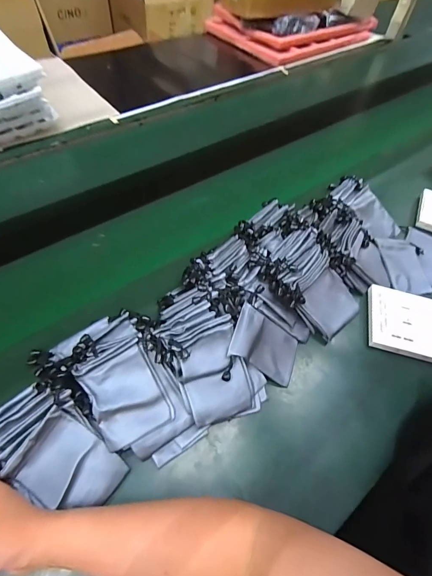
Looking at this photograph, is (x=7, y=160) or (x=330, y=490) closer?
(x=330, y=490)

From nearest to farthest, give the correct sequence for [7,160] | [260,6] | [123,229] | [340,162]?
[123,229] < [7,160] < [340,162] < [260,6]

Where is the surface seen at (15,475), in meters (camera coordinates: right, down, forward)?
(-0.202, 0.190, 0.319)

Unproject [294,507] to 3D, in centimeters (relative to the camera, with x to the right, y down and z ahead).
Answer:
(9.0, 25.1, 36.2)

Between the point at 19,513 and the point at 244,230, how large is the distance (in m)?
0.434

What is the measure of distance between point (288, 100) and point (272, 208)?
2.258 ft

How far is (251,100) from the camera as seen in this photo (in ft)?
3.010

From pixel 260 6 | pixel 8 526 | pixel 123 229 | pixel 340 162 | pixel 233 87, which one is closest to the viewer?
pixel 8 526

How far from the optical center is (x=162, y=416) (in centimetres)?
36.9

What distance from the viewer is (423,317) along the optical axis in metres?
0.480

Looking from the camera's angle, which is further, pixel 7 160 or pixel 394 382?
pixel 7 160

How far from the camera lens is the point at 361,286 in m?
0.521

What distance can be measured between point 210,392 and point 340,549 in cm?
19.0

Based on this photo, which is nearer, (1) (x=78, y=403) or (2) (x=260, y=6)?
(1) (x=78, y=403)

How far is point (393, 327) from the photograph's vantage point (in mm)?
470

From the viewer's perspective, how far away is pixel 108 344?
1.286ft

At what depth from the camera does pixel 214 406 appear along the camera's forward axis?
38.0cm

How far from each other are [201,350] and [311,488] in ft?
0.668

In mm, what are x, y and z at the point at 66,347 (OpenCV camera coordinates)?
(-194, 77, 409)

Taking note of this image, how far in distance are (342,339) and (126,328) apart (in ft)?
1.040

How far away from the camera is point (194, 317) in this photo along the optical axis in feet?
1.339

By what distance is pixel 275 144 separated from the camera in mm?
787

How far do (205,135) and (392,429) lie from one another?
792 millimetres
